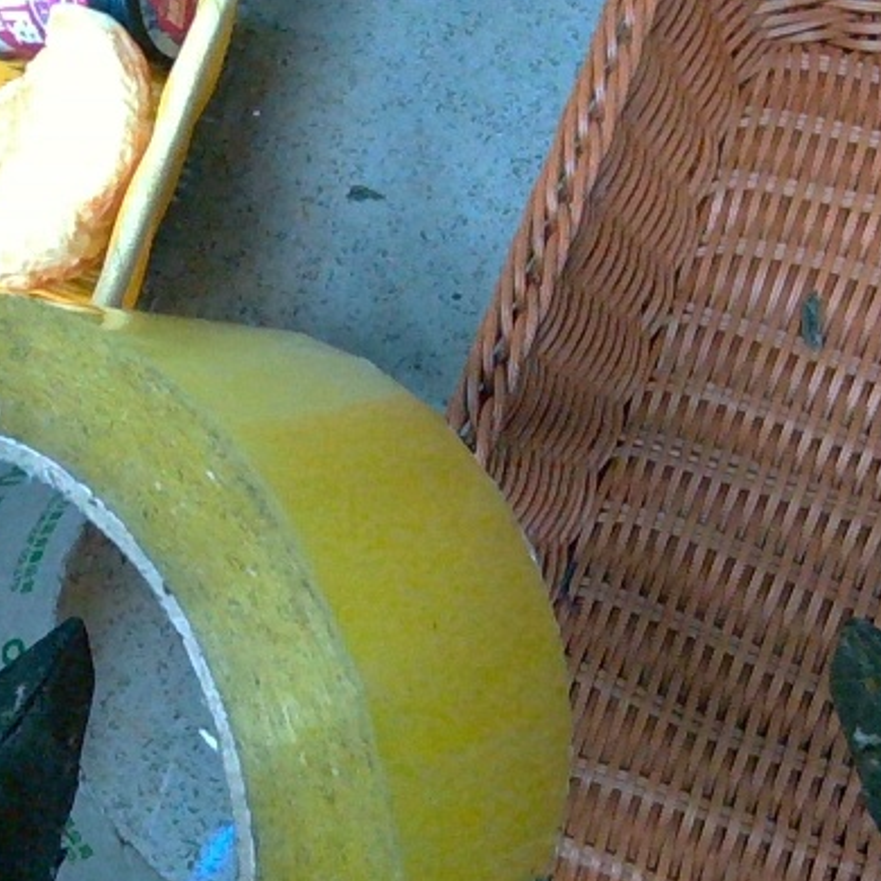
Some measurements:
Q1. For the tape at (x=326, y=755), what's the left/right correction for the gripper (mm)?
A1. 12 left

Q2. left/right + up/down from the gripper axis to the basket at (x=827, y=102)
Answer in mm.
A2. 129 right / 23 up

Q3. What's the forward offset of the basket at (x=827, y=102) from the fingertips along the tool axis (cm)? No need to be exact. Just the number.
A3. 21

